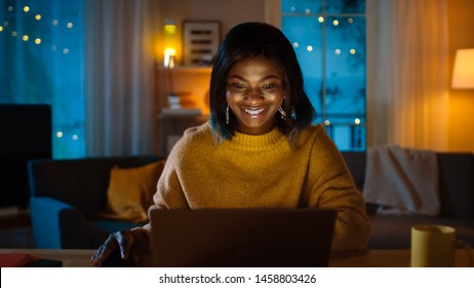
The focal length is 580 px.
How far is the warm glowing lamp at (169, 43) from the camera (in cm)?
335.5
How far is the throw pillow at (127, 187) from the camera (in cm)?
262.5
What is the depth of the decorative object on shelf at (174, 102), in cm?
330.9
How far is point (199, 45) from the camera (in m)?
3.477
